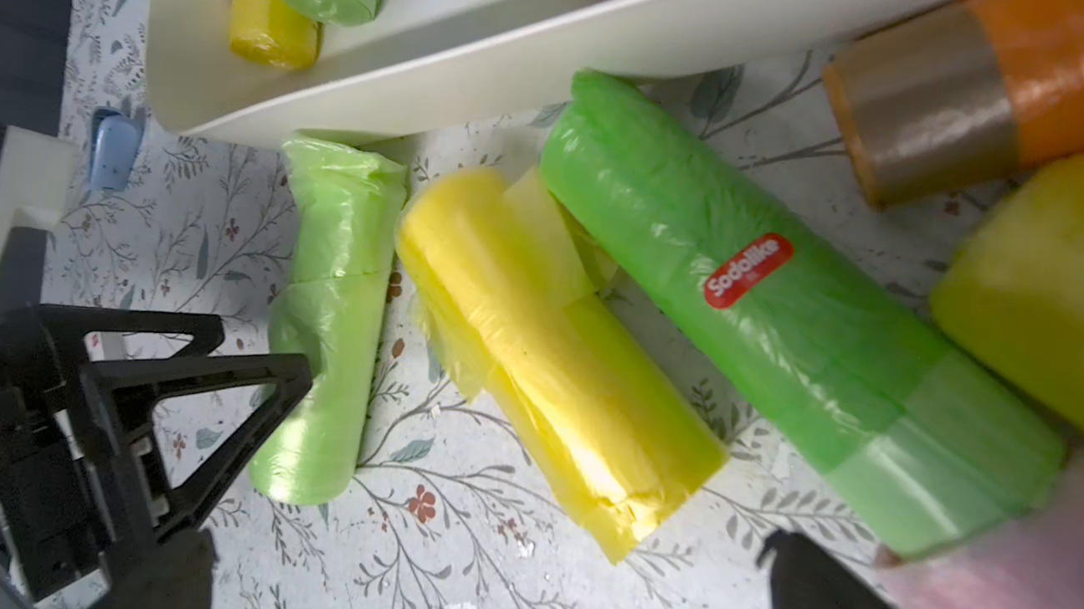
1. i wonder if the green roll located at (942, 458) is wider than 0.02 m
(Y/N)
Y
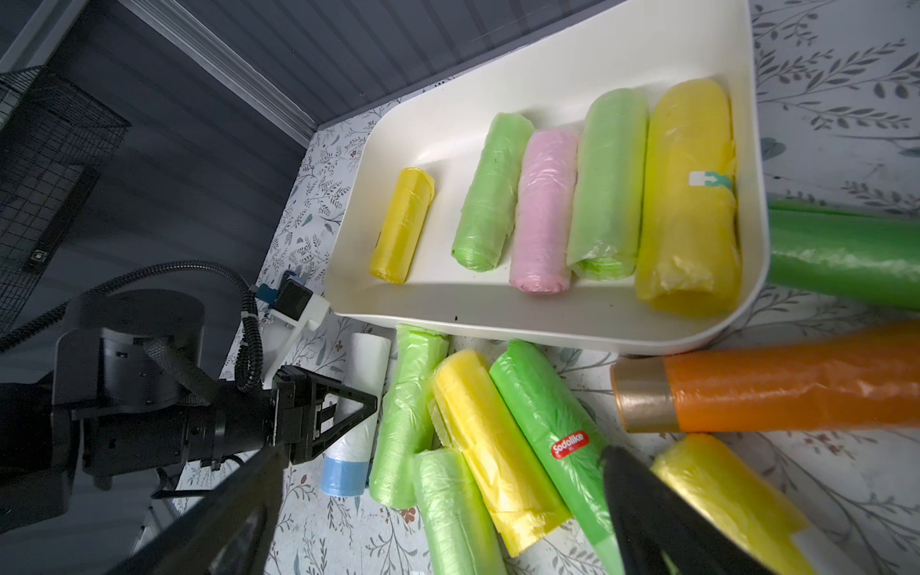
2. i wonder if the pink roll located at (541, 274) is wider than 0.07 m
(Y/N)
N
